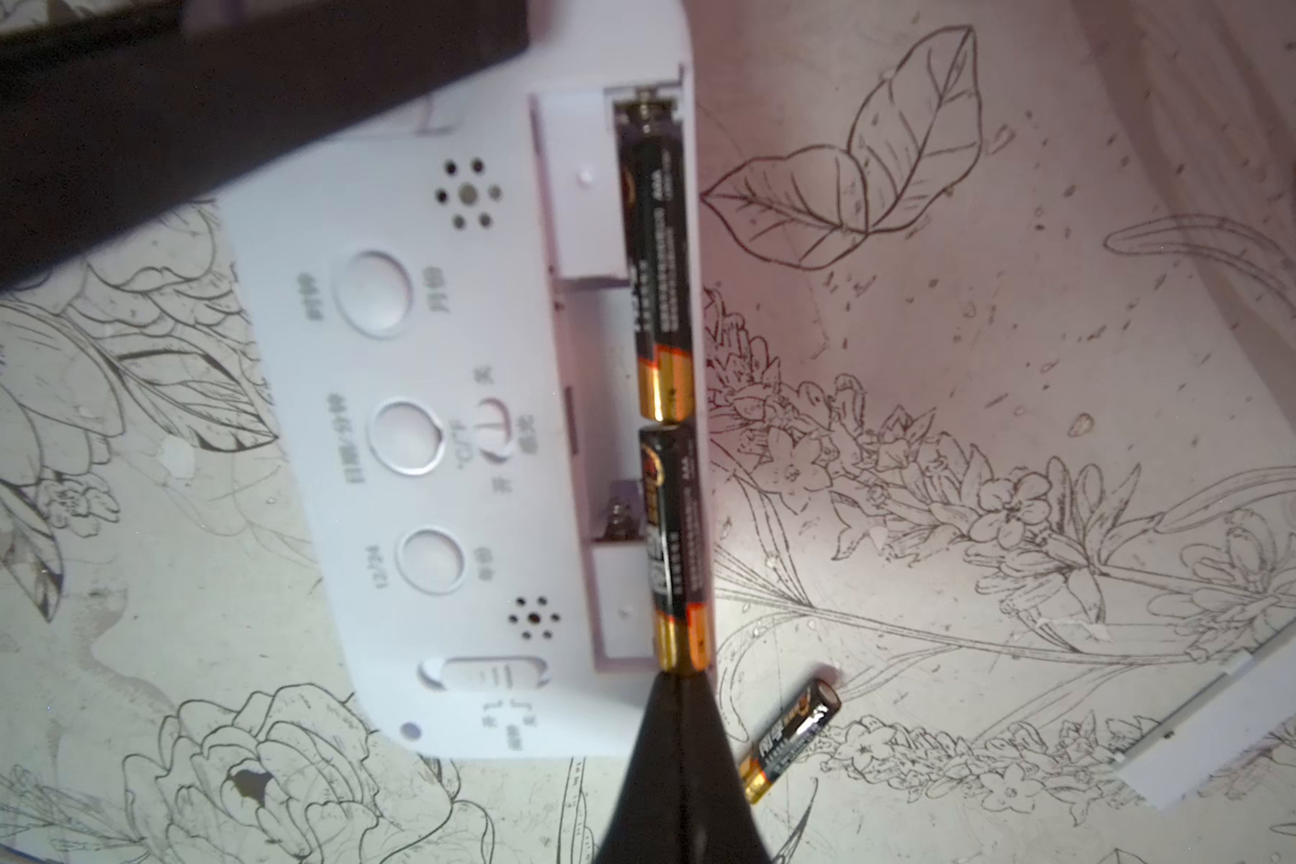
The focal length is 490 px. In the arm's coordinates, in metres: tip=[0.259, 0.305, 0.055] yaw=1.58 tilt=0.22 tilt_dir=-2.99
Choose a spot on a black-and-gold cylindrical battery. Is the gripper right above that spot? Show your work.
Black-and-gold cylindrical battery: pixel (667, 546)
Spot straight below the gripper: (687, 565)
Gap right in the image ≈ -0.003 m
Gap up in the image ≈ 0.031 m
Image right, in the arm's axes = (cos(yaw), sin(yaw)) = (cos(1.58), sin(1.58)) = (-0.009, 1.000)
Image up, in the arm's axes = (-sin(yaw), cos(yaw)) = (-1.000, -0.009)
Move = gap right × image right + gap up × image up = -0.003 × (-0.009, 1.000) + 0.031 × (-1.000, -0.009) = (-0.031, -0.003) m
Goal = tip + move = (0.259, 0.305) + (-0.031, -0.003) = (0.228, 0.302) m
Distance to move = √((-0.031)² + (-0.003)²) = 0.031 m
Lined up (within 0.02 m)? 0.031 ≥ 0.02, so no
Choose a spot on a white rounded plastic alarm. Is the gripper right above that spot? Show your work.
White rounded plastic alarm: pixel (450, 351)
Spot straight below the gripper: (687, 565)
Gap right in the image ≈ -0.038 m
Gap up in the image ≈ 0.063 m
Image right, in the arm's axes = (cos(yaw), sin(yaw)) = (cos(1.58), sin(1.58)) = (-0.009, 1.000)
Image up, in the arm's axes = (-sin(yaw), cos(yaw)) = (-1.000, -0.009)
Move = gap right × image right + gap up × image up = -0.038 × (-0.009, 1.000) + 0.063 × (-1.000, -0.009) = (-0.063, -0.039) m
Goal = tip + move = (0.259, 0.305) + (-0.063, -0.039) = (0.196, 0.266) m
Distance to move = √((-0.063)² + (-0.039)²) = 0.074 m
Lined up (within 0.02 m)? 0.074 ≥ 0.02, so no
